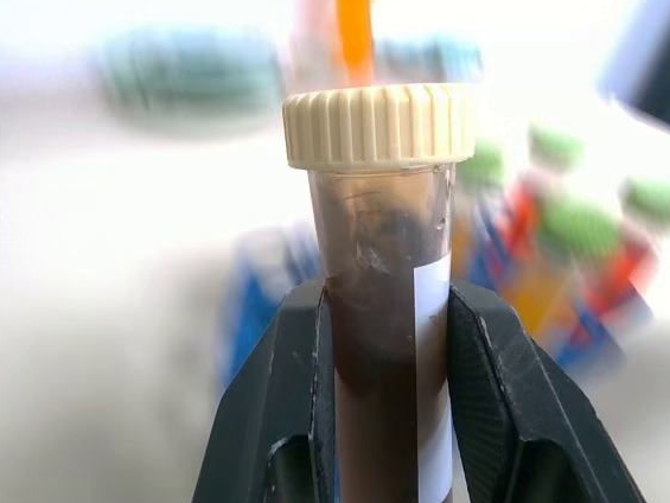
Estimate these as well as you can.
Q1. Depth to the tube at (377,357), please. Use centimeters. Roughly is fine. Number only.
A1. 8

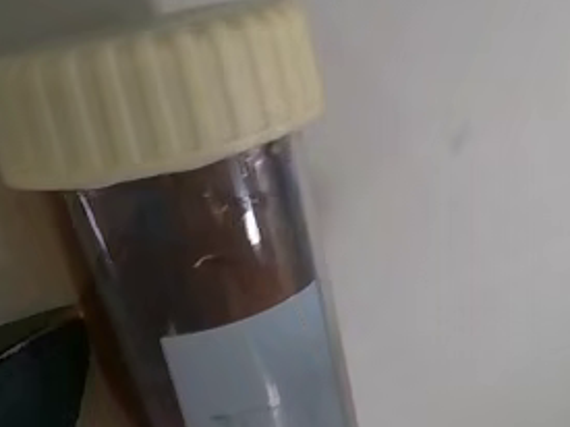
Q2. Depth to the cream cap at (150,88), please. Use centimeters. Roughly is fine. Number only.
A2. 8

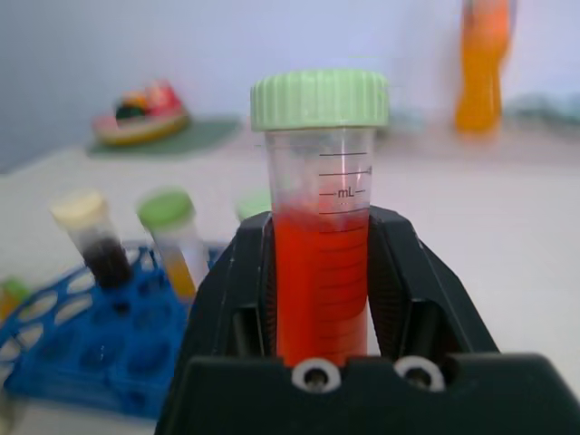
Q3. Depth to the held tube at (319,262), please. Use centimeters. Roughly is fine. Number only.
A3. 9

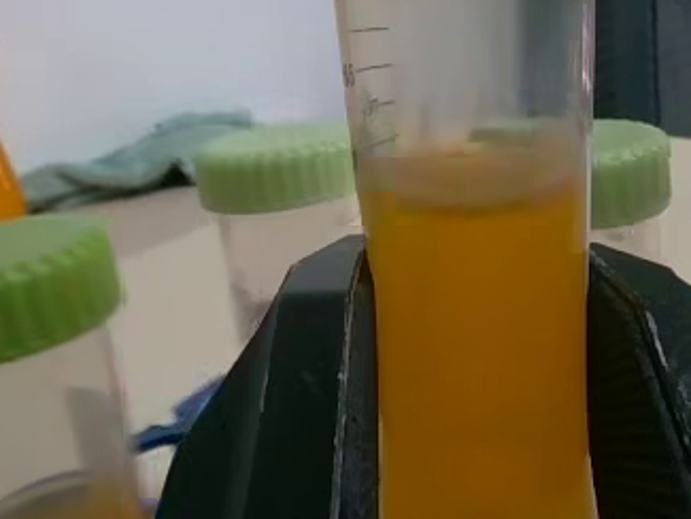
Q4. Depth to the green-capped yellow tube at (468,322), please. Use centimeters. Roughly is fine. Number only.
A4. 8

